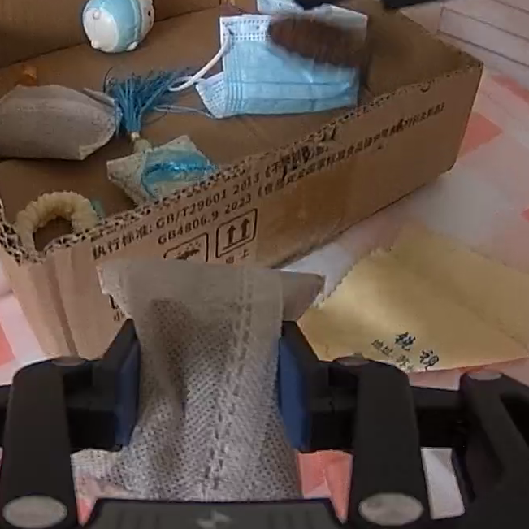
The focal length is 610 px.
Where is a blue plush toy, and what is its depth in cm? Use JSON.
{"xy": [116, 21], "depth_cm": 39.2}
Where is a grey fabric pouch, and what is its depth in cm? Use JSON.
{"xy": [212, 361], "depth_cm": 13.5}
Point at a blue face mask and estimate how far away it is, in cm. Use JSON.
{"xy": [285, 72], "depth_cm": 34.7}
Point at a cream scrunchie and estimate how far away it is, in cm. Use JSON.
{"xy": [58, 210], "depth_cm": 28.0}
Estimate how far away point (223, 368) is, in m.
0.133
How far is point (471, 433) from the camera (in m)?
0.082
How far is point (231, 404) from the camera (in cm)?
12.9
